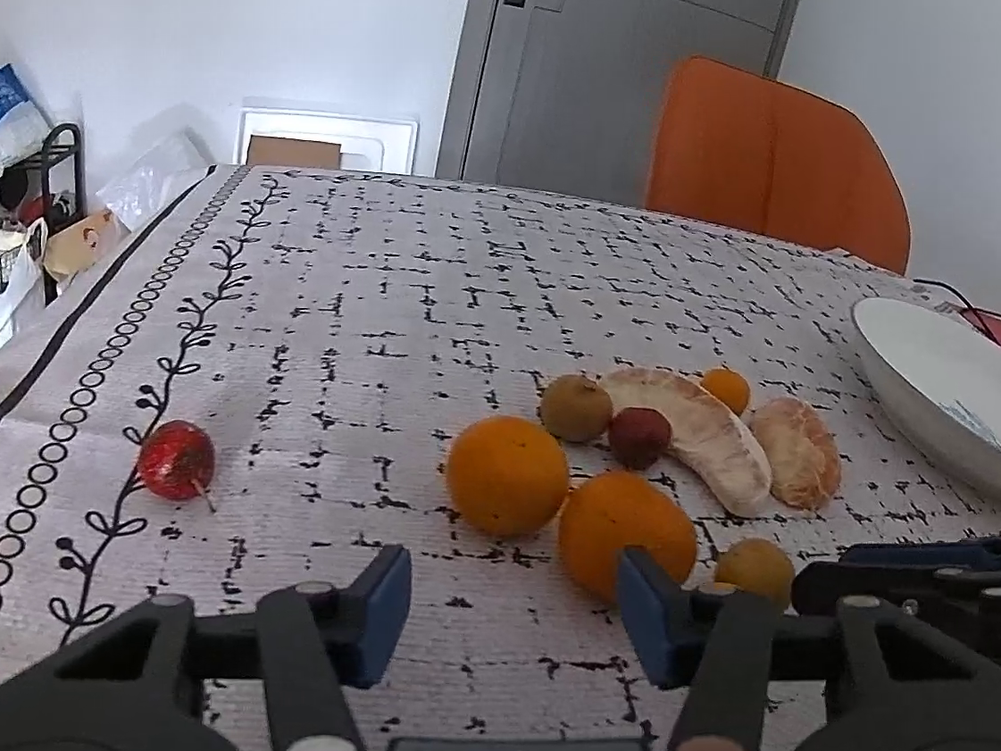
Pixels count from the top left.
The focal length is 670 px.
Input: Which of the small orange fruit seen at (506, 473) or the red fruit seen at (174, 461) could be slid left, as the camera sees it, without getting any closer to the other? Answer in JSON.
Output: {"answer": "the red fruit"}
Input: As the camera sees it, on which side, right or left, is the brown fruit seen at (640, 432) free to be touched without a sideways swipe also catching the red fruit seen at (174, 461)? Answer in JSON.
Output: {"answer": "right"}
